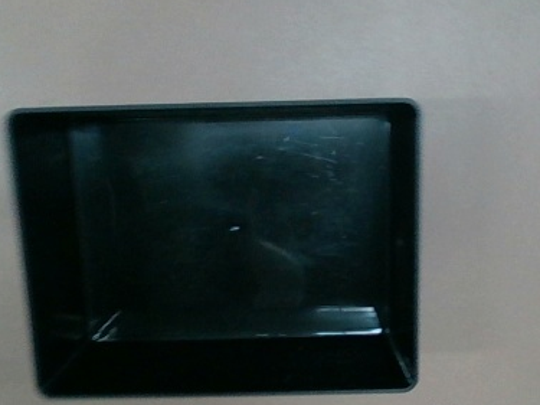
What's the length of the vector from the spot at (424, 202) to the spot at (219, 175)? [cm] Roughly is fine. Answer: 20 cm
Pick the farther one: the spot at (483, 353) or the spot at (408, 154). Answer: the spot at (483, 353)
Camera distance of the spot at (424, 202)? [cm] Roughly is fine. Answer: 53 cm
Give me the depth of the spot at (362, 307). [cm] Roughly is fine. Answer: 55 cm
